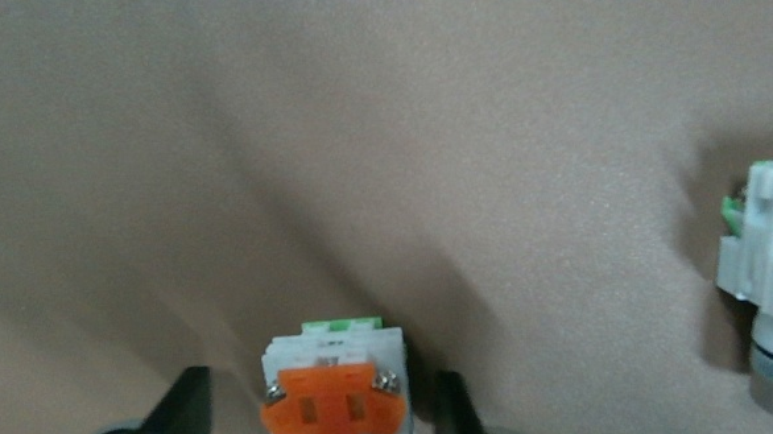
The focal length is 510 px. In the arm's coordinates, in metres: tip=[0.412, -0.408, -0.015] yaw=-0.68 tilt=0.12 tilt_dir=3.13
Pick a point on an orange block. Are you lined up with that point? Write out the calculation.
Orange block: at (331, 404)
Spot straight below the gripper: (322, 412)
Offset right in the image ≈ 0.010 m
Offset up in the image ≈ 0.023 m
Image right, in the arm's axes = (cos(yaw), sin(yaw)) = (cos(-0.68), sin(-0.68)) = (0.778, -0.629)
Image up, in the arm's axes = (-sin(yaw), cos(yaw)) = (0.629, 0.778)
Move = offset right × image right + offset up × image up = 0.010 × (0.778, -0.629) + 0.023 × (0.629, 0.778) = (0.022, 0.012) m
Goal = tip + move = (0.412, -0.408) + (0.022, 0.012) = (0.434, -0.396) m
Distance to move = √(0.022² + 0.012²) = 0.025 m
Lined up (within 0.02 m)? 0.025 ≥ 0.02, so no
